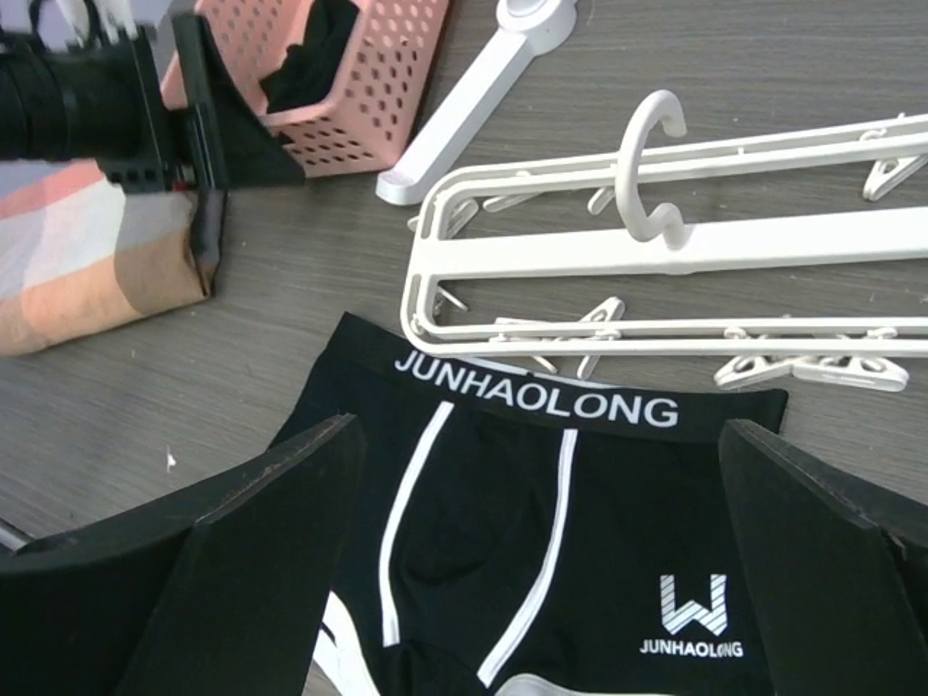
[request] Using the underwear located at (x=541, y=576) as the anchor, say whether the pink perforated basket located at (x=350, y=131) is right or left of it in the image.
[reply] left
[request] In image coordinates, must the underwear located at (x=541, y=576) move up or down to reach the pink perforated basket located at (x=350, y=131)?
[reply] up
